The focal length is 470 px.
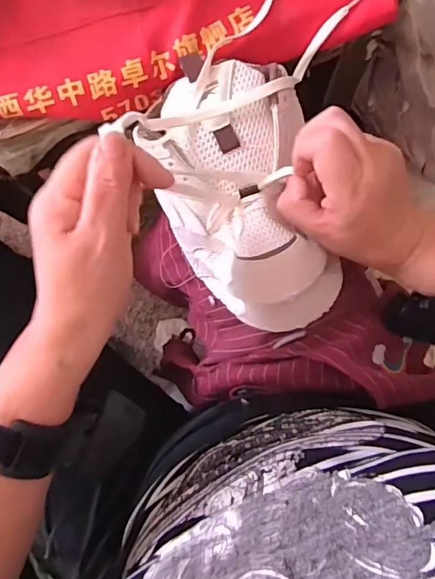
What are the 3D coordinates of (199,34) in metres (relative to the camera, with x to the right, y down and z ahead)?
(-0.015, -0.211, 0.395)

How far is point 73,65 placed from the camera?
39.2cm

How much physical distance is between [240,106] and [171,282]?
6.86 inches

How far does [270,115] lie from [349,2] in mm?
130

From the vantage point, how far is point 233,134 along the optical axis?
0.362m

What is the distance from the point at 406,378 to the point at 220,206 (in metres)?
0.205

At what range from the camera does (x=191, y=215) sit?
15.50 inches

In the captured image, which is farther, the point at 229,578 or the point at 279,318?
the point at 279,318

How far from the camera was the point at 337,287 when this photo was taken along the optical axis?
0.389m

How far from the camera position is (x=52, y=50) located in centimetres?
39.6

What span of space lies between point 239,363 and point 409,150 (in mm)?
440

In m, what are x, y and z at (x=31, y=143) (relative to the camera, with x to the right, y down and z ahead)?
(-0.163, -0.128, 0.414)

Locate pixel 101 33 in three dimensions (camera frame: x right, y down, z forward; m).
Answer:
(-0.097, -0.214, 0.397)

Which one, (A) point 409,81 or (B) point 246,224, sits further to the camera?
(A) point 409,81

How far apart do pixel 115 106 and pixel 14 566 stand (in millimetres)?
352

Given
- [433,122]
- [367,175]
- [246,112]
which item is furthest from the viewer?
[433,122]

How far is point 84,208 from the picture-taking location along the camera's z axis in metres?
0.250

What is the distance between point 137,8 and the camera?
1.306 ft

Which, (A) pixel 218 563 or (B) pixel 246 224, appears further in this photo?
(B) pixel 246 224

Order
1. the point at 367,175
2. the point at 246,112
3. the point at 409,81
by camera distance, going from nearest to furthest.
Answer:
the point at 367,175, the point at 246,112, the point at 409,81

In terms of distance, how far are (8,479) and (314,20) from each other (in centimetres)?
41.5

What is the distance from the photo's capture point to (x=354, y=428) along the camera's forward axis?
352mm

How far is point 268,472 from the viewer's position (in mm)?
318
